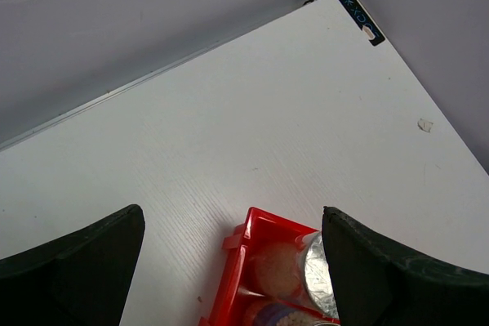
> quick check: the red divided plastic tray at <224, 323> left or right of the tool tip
left
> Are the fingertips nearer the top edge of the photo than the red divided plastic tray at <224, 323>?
yes
